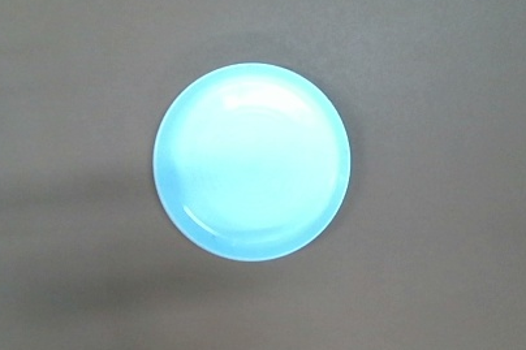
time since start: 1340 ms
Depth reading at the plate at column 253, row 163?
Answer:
48.8cm
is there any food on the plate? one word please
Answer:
no
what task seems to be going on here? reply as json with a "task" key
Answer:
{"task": "unclear, maybe getting ready to pick up a plate"}
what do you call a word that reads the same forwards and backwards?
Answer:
a palindrome
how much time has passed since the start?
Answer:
1340 ms have passed since the start.
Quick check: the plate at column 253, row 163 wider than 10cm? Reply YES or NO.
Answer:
YES
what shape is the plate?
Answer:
the plate is round.
